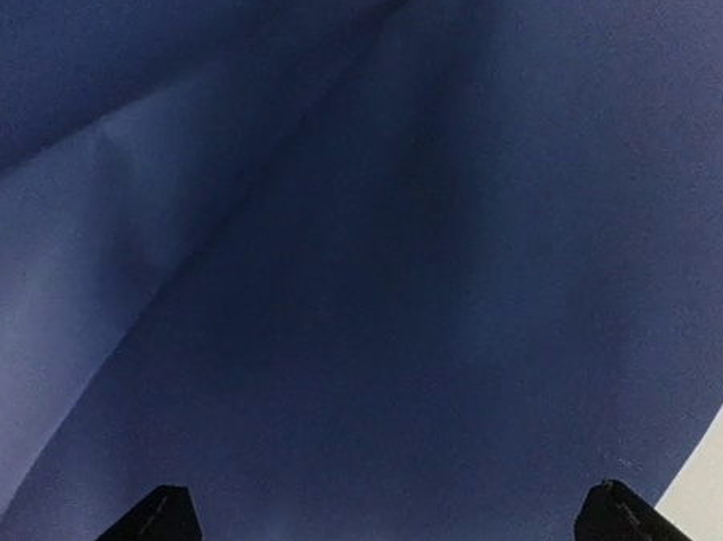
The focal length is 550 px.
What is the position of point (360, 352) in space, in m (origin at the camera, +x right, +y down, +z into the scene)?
(0.000, 0.027, 0.178)

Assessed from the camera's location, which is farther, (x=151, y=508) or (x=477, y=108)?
(x=477, y=108)

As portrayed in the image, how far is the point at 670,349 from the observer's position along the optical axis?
0.541 feet

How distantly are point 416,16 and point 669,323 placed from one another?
5.47 inches

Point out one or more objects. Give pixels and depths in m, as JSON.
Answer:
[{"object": "navy paper", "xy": [367, 175], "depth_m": 0.180}]

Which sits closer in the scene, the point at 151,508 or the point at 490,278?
the point at 151,508

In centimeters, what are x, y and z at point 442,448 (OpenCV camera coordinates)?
(2.6, 5.7, 17.0)

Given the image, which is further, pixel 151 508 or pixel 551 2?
pixel 551 2

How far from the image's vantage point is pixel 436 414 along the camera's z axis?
17.3 centimetres

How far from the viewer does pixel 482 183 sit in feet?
0.587

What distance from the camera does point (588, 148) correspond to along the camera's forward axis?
17.6cm

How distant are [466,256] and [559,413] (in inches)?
2.38

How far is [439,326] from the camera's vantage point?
0.177 m

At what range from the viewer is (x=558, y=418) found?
16.8 cm

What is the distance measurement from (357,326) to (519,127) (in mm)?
86

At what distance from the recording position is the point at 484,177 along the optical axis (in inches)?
7.04

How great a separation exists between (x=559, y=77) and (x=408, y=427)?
0.130 meters

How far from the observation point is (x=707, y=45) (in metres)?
0.171
